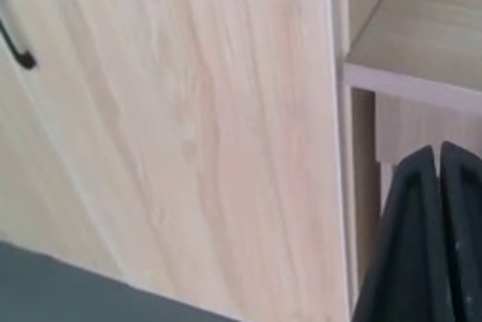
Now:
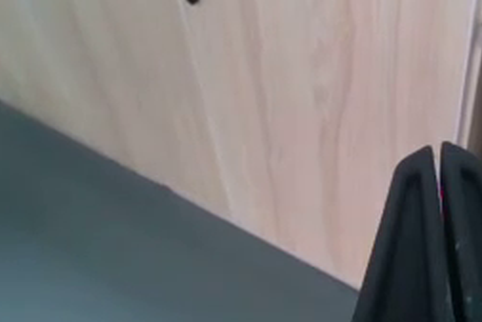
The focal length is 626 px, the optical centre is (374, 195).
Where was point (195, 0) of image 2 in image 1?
[31, 65]
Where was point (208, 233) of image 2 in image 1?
[102, 299]
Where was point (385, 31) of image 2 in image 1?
[245, 77]
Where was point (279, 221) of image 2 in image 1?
[175, 278]
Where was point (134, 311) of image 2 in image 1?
out of view
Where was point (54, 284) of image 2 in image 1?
out of view
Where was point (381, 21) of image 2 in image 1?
[239, 68]
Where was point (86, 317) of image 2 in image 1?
out of view
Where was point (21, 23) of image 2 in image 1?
out of view
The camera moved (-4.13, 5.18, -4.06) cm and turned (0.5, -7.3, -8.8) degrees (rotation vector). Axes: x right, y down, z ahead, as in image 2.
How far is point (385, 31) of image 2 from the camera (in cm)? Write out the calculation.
Same point in image 1: (245, 77)
Lens distortion: small
Corrected for the turn = (245, 77) rotated by (-0.5, 7.3, 8.8) degrees = (345, 73)
Disparity in y = 73 - 31 = 42 px
Pixels from centre = 73 - 195 = -122 px
Depth = (focal length * move down - pixels from centre * move ahead) / disparity = (626 * 5.18 - (-122) * (-4.06)) / 42 = (3242.68 - 495.32) / 42 = 2747.36 / 42 = 65.4 cm
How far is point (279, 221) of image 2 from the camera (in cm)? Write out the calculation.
Same point in image 1: (175, 278)
Lens distortion: small
Corrected for the turn = (175, 278) rotated by (-0.5, 7.3, 8.8) degrees = (249, 256)
Disparity in y = 256 - 221 = 35 px
Pixels from centre = 256 - 195 = 61 px
Depth = (focal length * move down - pixels from centre * move ahead) / disparity = (626 * 5.18 - 61 * (-4.06)) / 35 = (3242.68 - (-247.66)) / 35 = 3490.34 / 35 = 99.7 cm
